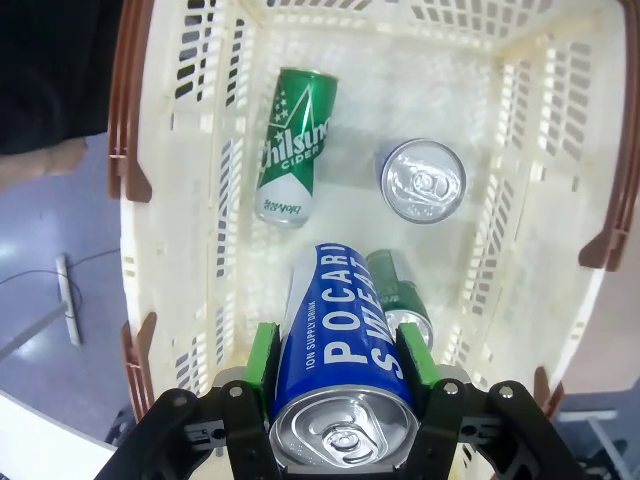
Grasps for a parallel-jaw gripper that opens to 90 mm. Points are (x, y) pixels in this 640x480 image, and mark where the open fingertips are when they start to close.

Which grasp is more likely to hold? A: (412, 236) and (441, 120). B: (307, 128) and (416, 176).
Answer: A

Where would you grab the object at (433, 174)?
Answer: [[386, 220], [446, 131]]

